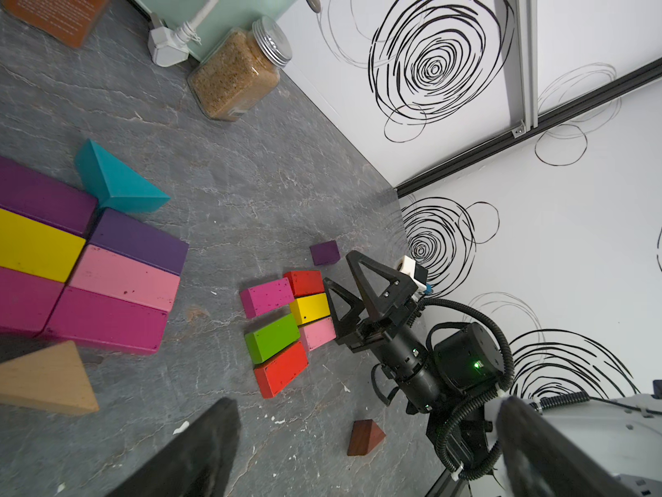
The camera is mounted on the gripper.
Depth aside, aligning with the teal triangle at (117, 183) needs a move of 17.6 centimeters to the left and 3.9 centimeters up.
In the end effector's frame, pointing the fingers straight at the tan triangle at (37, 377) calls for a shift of 16.6 centimeters to the left and 2.8 centimeters down.
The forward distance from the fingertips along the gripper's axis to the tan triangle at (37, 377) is 3.6 centimeters.
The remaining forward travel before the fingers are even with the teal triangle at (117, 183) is 13.4 centimeters.
